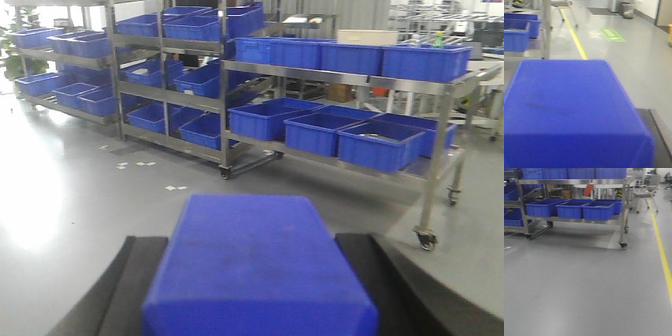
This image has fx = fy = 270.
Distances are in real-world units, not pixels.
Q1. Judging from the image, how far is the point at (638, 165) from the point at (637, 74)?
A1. 293.2 cm

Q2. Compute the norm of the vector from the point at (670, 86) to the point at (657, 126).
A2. 272.6 cm

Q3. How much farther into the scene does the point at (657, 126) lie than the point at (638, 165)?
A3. 3.1 cm

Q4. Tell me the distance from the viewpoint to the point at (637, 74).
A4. 295.8 cm

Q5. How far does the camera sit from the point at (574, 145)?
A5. 7.1 cm

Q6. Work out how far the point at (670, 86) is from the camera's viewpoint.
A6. 272.5 cm

